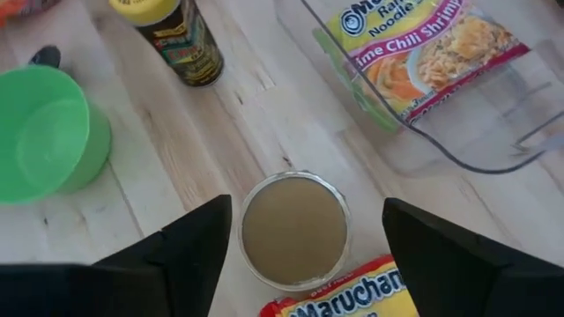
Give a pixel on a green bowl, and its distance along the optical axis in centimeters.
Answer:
[48,132], 28.2 centimeters

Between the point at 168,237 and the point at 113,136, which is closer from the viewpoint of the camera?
the point at 168,237

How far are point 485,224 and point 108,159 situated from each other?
1.141 feet

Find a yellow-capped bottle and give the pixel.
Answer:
[172, 40]

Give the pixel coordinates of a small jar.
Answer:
[295,231]

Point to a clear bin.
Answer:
[458, 97]

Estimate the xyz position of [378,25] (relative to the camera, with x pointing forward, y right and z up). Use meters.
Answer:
(0.238, 0.080, 0.113)

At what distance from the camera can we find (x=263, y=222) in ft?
0.48

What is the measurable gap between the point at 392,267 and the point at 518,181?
148 mm

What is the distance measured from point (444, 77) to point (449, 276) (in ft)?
0.61

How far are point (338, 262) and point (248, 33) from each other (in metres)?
0.24

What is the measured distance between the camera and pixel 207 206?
9.3 cm

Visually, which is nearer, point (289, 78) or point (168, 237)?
point (168, 237)

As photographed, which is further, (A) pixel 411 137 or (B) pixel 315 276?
(A) pixel 411 137

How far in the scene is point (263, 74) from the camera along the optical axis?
28.2 centimetres

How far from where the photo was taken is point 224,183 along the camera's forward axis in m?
0.26

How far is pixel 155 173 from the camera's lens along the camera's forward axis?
27.1cm

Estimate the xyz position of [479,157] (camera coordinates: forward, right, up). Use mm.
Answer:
(253, 176, 3)

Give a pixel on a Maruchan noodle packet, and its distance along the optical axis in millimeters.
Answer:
(353, 295), 193 millimeters

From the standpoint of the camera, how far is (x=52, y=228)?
0.27m

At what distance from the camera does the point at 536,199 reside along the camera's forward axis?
0.24 metres

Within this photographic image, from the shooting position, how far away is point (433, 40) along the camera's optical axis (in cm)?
22.3
